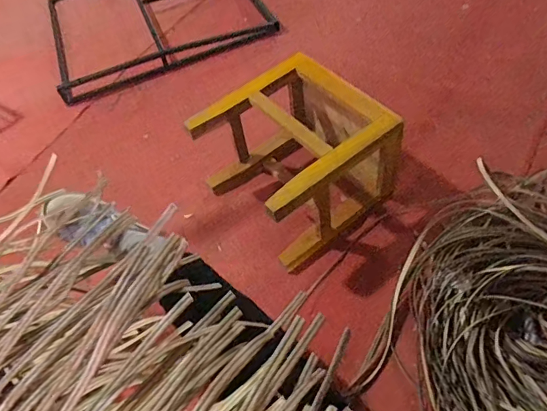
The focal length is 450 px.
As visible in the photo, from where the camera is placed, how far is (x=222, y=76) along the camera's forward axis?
1.192m

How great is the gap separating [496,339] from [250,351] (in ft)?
1.464

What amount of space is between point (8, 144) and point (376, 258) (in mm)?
950

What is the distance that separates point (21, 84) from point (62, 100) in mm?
183

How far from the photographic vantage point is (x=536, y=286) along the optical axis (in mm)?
658

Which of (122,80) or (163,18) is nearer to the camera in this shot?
(122,80)

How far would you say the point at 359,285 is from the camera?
800mm

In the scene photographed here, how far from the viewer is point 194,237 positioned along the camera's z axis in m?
0.883

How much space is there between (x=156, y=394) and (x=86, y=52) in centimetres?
127.0

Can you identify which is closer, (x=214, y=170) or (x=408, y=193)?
(x=408, y=193)

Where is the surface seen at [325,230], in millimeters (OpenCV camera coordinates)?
(97, 46, 840)

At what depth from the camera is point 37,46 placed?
141.6cm

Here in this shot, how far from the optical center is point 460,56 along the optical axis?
124.2 centimetres

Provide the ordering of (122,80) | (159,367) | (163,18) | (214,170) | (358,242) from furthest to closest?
(163,18)
(122,80)
(214,170)
(358,242)
(159,367)

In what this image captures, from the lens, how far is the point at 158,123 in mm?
1127

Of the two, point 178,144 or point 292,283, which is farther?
point 178,144

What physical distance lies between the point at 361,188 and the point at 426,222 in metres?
0.140

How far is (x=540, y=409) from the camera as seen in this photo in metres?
0.597

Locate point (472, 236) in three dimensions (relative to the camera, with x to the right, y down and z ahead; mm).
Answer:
(336, 53, 760)

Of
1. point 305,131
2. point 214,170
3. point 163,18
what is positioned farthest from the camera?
point 163,18

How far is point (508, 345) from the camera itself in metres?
0.643

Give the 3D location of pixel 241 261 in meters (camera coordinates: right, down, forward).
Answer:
(-0.061, 0.107, 0.859)

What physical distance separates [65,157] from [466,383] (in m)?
0.980
